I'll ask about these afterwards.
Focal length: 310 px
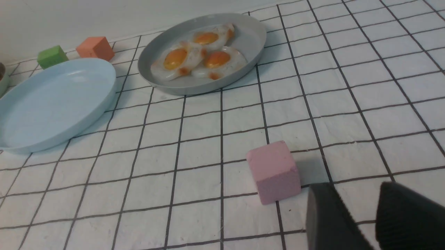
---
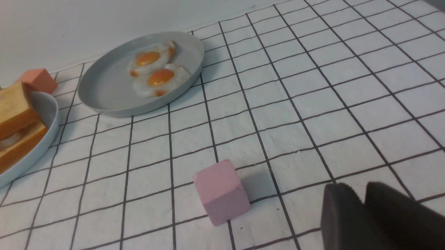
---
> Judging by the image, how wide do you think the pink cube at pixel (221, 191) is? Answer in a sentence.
The width across the pink cube at pixel (221, 191) works out to 34 mm.
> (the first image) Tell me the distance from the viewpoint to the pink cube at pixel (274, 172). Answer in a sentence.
The distance between the lens and the pink cube at pixel (274, 172) is 244 mm.
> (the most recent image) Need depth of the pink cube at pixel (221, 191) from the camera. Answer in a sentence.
The distance between the camera and the pink cube at pixel (221, 191) comes out to 244 mm.
